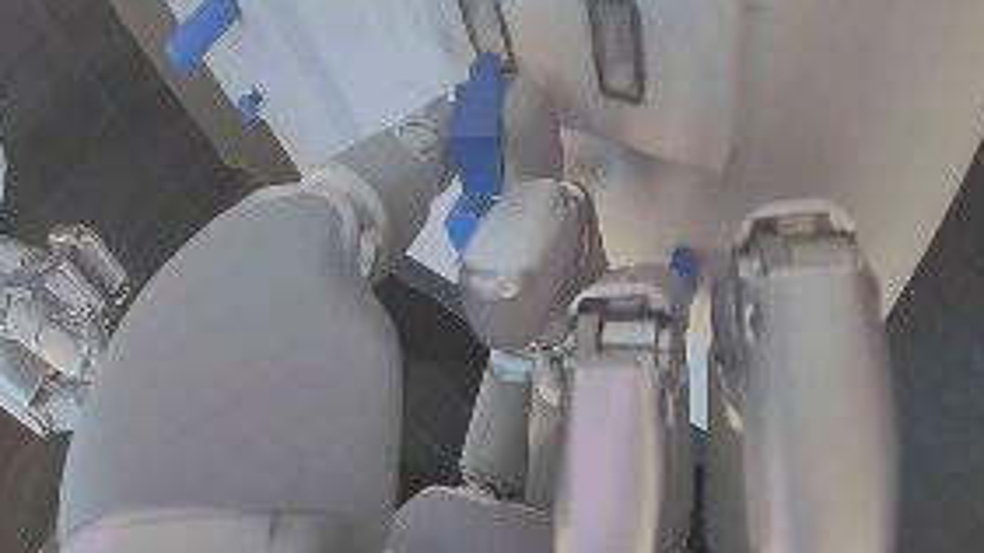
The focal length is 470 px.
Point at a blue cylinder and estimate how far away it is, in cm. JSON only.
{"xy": [218, 12], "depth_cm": 19.4}
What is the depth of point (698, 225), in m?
0.12
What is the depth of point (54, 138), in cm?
79.5
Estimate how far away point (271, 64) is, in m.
0.23
